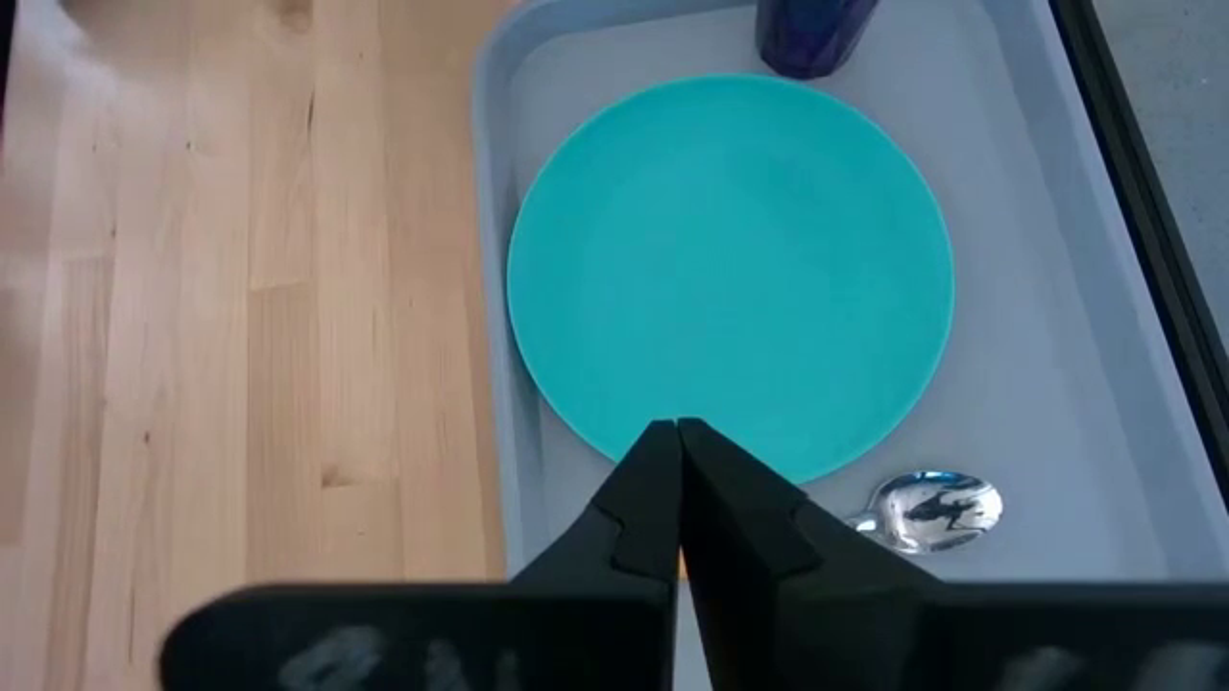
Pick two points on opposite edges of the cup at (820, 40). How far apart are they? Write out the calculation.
Physical size ≈ 6.1 cm
Edge pixels: (755, 40), (859, 40)
Size in the image = 859 - 755 = 104 px
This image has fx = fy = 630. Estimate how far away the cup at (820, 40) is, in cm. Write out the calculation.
Depth = focal length × physical size / size in the image = 630 × 6.1 / 104 = 37.0 cm
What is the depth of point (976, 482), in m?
0.317
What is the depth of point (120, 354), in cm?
39.1
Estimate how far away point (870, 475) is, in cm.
33.8
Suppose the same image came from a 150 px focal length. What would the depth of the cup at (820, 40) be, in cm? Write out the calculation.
Depth = focal length × physical size / size in the image = 150 × 6.1 / 104 = 8.8 cm
